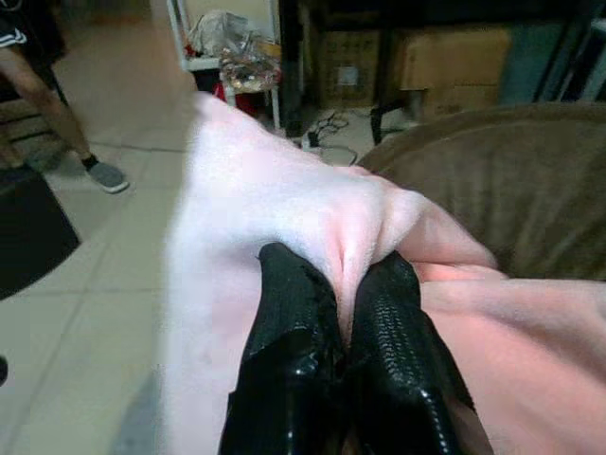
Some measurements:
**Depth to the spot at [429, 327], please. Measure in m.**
0.064 meters.

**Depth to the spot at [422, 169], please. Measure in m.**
0.583 meters.

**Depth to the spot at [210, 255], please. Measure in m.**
0.126 meters.

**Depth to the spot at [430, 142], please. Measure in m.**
0.586 meters.

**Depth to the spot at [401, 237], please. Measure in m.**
0.088 meters.

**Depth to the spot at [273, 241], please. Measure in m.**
0.091 meters.

